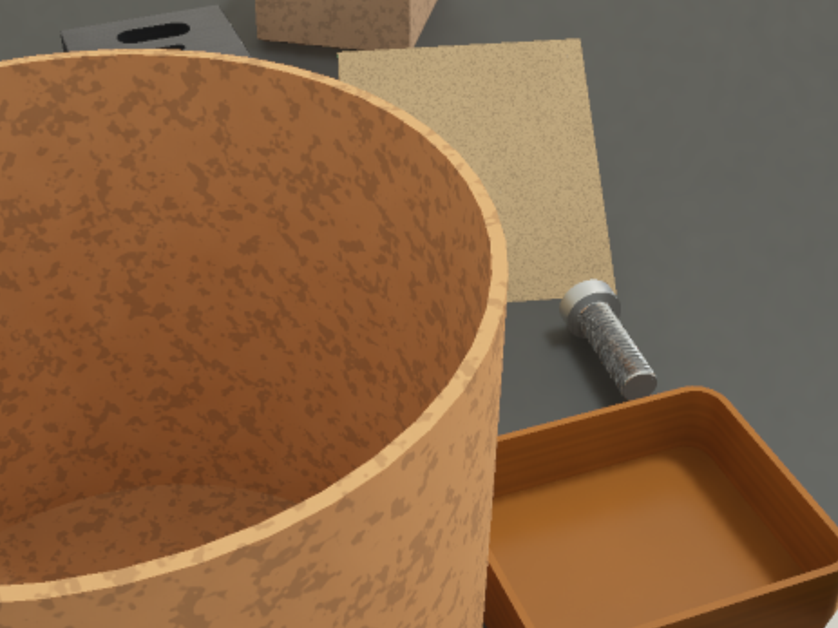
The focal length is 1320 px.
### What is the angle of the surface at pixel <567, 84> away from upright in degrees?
Approximately 52°

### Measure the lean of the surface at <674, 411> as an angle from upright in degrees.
Approximately 0°

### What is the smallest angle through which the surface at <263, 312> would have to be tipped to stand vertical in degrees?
Approximately 1°

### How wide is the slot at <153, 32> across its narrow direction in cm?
Approximately 1.4 centimeters

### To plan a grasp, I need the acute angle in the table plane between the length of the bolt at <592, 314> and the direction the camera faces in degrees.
Approximately 17°

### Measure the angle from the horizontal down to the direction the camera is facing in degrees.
Approximately 38°

